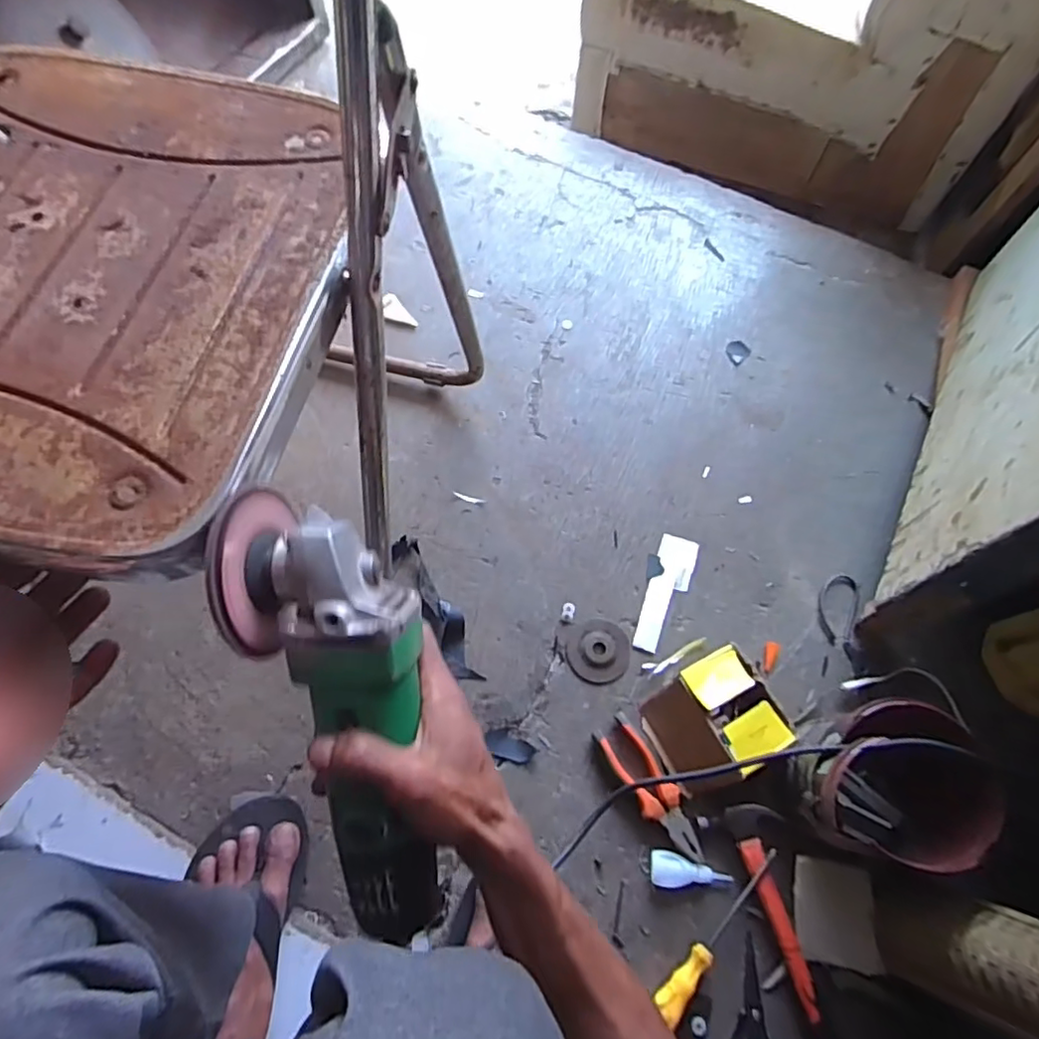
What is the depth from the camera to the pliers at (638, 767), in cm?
65.6
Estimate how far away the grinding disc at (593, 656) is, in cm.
72.4
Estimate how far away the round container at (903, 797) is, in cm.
59.4
